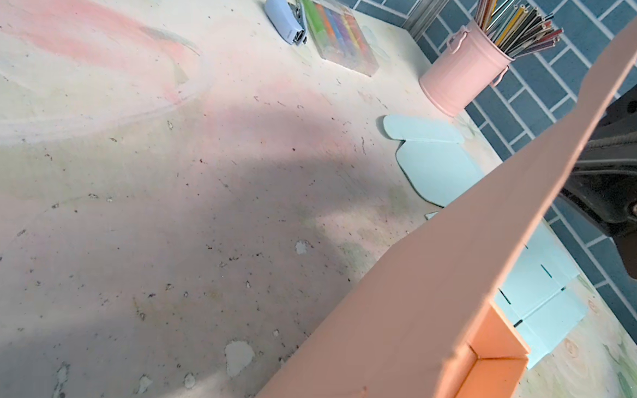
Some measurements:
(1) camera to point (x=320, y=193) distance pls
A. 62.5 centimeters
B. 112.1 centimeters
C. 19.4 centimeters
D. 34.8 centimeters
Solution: D
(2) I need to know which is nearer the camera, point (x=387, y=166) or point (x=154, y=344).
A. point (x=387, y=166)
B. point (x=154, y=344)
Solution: B
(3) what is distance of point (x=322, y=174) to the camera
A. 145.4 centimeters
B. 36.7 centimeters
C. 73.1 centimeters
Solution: B
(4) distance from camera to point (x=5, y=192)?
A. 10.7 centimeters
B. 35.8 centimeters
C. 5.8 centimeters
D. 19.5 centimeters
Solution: D
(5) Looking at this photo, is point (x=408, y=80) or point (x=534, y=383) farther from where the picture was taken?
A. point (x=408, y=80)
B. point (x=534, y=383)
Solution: A
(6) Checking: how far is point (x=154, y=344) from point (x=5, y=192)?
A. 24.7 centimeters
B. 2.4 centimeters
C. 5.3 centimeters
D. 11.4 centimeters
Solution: D
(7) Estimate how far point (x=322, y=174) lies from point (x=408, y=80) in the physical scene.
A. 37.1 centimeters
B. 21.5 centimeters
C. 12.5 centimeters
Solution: A
